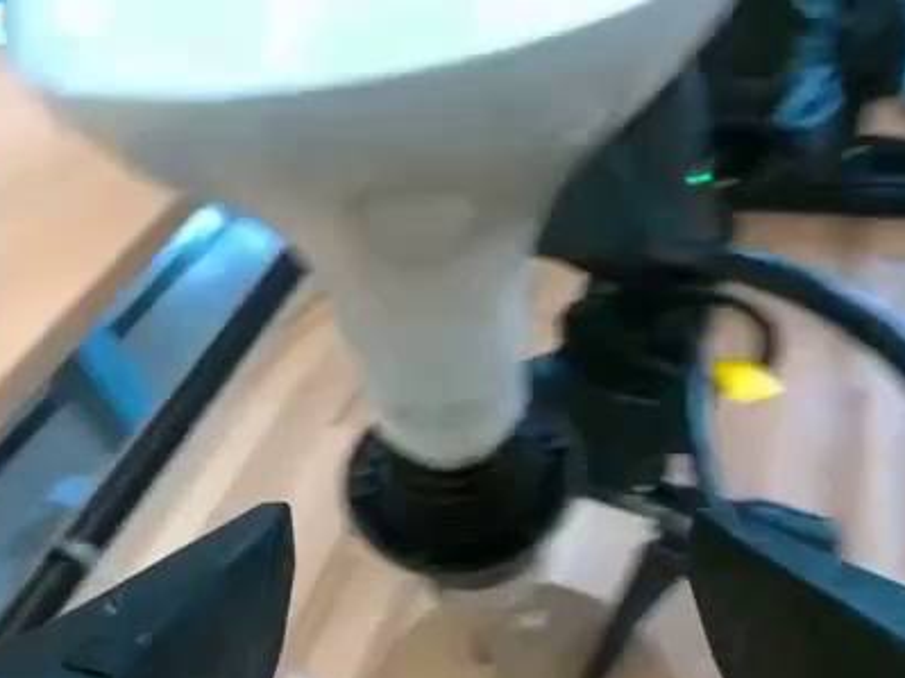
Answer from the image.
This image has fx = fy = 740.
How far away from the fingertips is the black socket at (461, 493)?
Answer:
about 0.087m
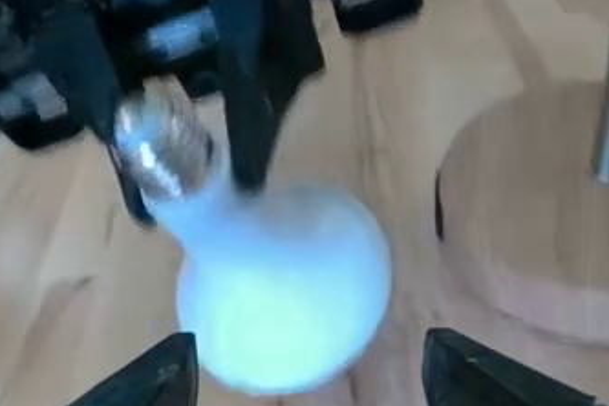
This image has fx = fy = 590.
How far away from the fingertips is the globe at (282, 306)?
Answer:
about 0.073m
